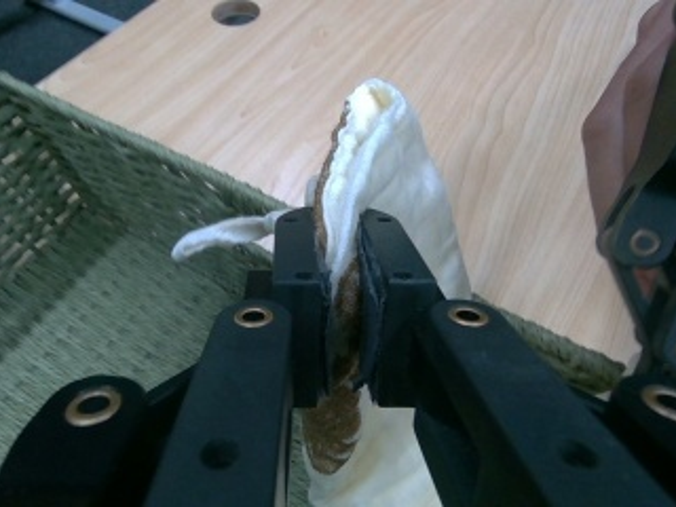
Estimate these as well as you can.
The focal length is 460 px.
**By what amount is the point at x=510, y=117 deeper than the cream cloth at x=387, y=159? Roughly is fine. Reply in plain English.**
Looks like 0.27 m.

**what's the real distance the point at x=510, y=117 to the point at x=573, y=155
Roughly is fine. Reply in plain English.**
Roughly 0.06 m.

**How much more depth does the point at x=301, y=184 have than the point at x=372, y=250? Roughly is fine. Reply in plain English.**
0.25 m, approximately.

